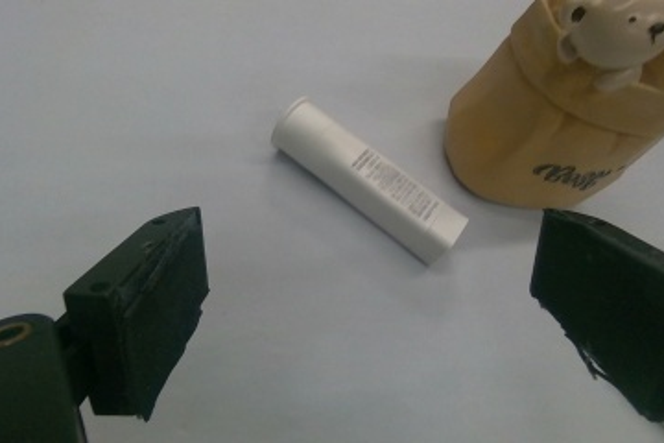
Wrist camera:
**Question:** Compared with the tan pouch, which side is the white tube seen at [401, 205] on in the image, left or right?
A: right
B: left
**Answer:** B

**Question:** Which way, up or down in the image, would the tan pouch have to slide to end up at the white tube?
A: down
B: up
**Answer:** A

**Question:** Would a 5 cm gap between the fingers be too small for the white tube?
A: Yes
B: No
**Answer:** B

